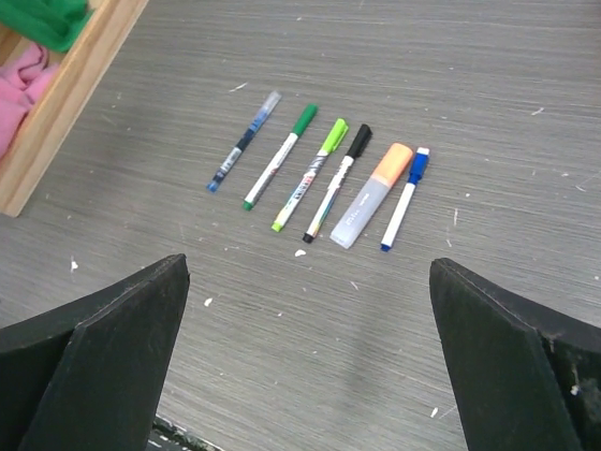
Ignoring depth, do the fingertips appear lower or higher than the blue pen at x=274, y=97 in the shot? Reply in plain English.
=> In the shot, the fingertips appear lower than the blue pen at x=274, y=97.
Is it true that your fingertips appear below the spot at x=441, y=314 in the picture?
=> No.
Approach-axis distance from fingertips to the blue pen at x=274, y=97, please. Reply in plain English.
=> About 0.349 meters along the axis.
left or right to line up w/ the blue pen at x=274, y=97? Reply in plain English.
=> The answer is left.
